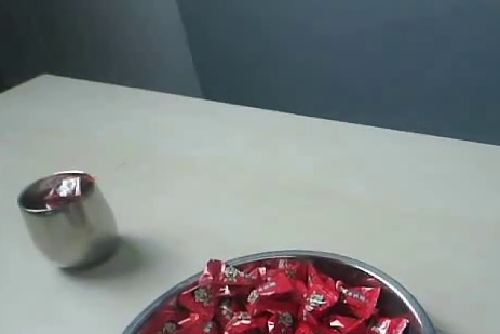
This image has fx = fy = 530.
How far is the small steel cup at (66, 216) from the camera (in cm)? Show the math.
Physical size ≈ 9.2 cm
Endpoints: (47, 177), (91, 265)
Size in pixels = √((91 − 47)² + (265 − 177)²) = 98 px
Distance = focal length × physical size ÷ size in pixels = 530 × 9.2 ÷ 98 = 49.8 cm
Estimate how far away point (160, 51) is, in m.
1.26
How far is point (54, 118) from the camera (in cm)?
81.2
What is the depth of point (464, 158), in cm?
61.4
